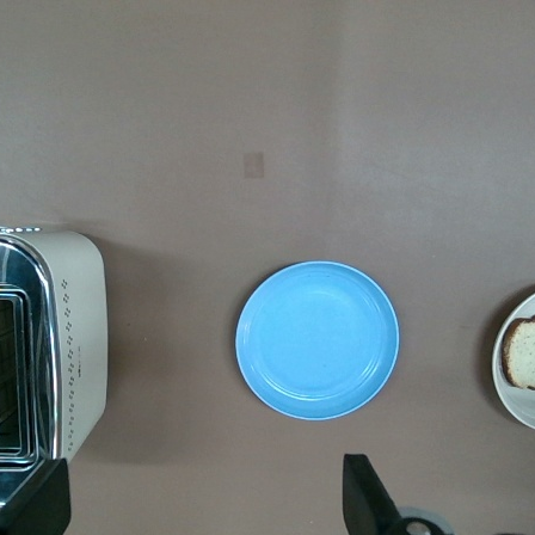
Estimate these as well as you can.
* **farther of the blue plate and the toaster:** blue plate
* **the blue plate span across (m):** 0.196
* **the toaster at <18, 291> → the blue plate at <319, 333> length (m):** 0.346
